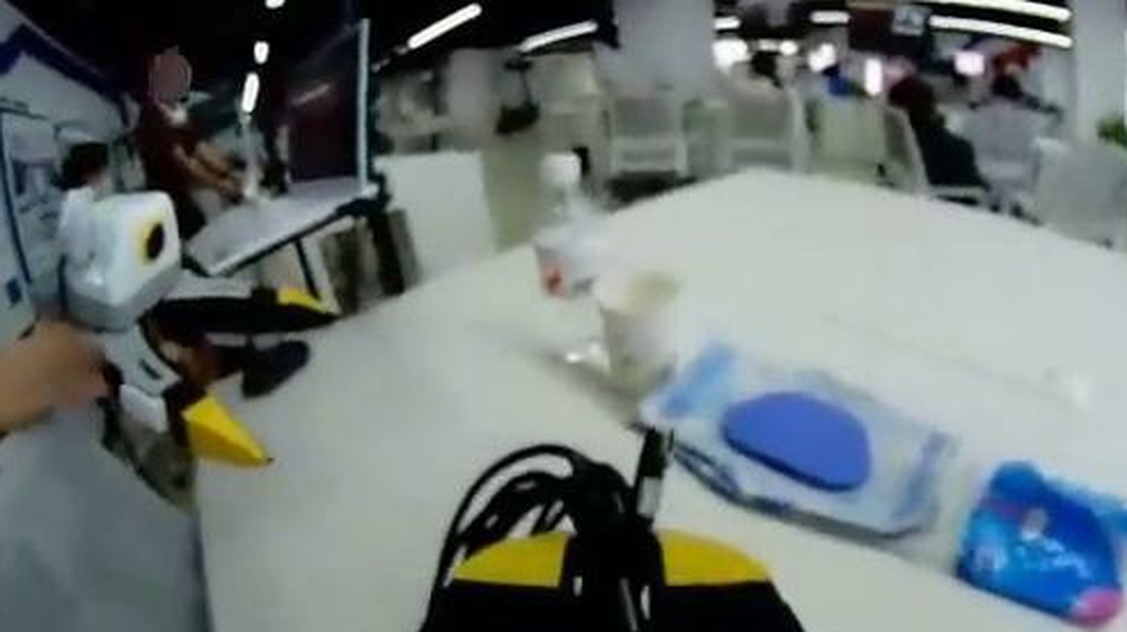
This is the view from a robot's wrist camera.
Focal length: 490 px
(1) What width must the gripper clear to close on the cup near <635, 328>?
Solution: About 2.2 in, judging by the image.
